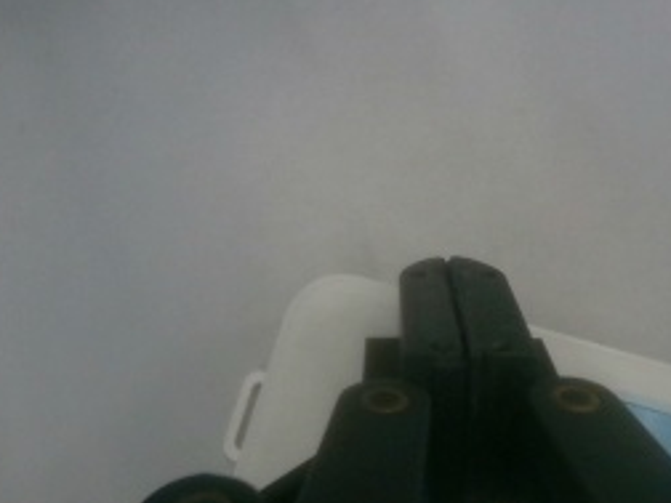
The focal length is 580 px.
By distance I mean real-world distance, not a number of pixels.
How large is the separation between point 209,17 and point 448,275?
0.350ft

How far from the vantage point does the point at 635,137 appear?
15.0 centimetres

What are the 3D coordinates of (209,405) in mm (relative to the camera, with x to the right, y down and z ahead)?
(-30, 38, 144)

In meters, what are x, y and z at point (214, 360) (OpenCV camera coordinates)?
(-0.029, 0.027, 0.146)

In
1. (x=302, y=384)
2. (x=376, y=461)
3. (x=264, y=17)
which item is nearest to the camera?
(x=376, y=461)

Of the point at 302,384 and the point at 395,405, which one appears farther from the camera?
the point at 302,384

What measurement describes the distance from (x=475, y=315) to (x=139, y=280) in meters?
0.096

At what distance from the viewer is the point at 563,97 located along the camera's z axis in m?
0.154

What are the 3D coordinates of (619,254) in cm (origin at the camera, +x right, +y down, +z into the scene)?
(7.4, 0.1, 14.4)

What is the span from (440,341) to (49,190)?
0.122 meters

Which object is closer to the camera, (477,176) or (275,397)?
(275,397)

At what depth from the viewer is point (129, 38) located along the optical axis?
0.549ft

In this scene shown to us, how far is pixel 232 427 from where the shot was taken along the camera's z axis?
0.461 feet

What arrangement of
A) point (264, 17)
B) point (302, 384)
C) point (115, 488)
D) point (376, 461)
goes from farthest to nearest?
point (264, 17) → point (115, 488) → point (302, 384) → point (376, 461)

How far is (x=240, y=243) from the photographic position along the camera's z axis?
0.152 m

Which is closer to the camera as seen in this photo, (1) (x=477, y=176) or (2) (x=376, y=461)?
(2) (x=376, y=461)

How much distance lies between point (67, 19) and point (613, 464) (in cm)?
17.6

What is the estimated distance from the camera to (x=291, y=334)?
4.65 inches

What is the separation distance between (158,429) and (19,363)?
0.039m

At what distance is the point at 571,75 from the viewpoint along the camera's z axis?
15.5 cm

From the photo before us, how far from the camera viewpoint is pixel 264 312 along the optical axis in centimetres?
14.8

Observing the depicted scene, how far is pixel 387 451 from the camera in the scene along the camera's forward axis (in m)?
0.063

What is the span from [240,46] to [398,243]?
0.231 feet
